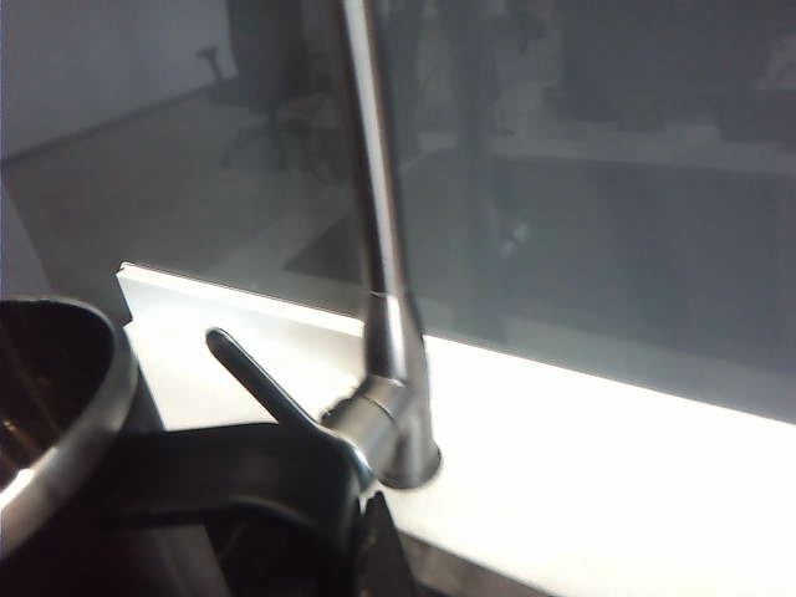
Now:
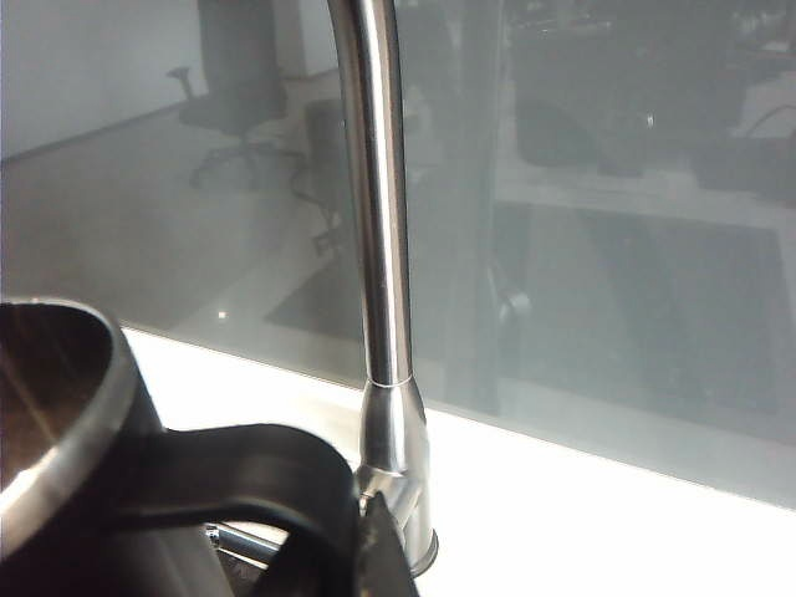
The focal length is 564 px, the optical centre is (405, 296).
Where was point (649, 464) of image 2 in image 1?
[641, 381]
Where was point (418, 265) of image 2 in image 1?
[418, 194]
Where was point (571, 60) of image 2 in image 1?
out of view
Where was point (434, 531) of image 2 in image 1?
[439, 449]
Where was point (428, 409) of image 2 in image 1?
[430, 335]
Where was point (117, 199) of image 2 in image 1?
[147, 149]
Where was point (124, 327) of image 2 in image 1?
[158, 275]
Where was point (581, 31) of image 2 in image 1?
out of view
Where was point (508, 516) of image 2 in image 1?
[509, 437]
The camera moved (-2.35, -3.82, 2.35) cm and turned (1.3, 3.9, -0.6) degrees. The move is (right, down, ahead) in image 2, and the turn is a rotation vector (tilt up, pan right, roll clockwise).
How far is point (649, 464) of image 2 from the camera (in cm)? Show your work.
Match in image 1: (641, 381)
Lens distortion: small
Corrected for the turn = (641, 381) rotated by (-1.3, -3.9, 0.6) degrees = (597, 394)
Parallax in y = 394 - 464 = -70 px
Pixels from centre = 394 - 296 = 98 px
Depth = (focal length * move down - pixels from centre * move ahead) / parallax = (564 * (-3.82) - 98 * 2.35) / (-70) = (-2154.48 - 230.3) / (-70) = -2384.78 / (-70) = 34.1 cm
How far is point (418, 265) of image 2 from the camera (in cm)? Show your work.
Match in image 1: (418, 194)
Lens distortion: small
Corrected for the turn = (418, 194) rotated by (-1.3, -3.9, 0.6) degrees = (381, 207)
Parallax in y = 207 - 265 = -58 px
Pixels from centre = 207 - 296 = -89 px
Depth = (focal length * move down - pixels from centre * move ahead) / parallax = (564 * (-3.82) - (-89) * 2.35) / (-58) = (-2154.48 - (-209.15)) / (-58) = -1945.33 / (-58) = 33.5 cm
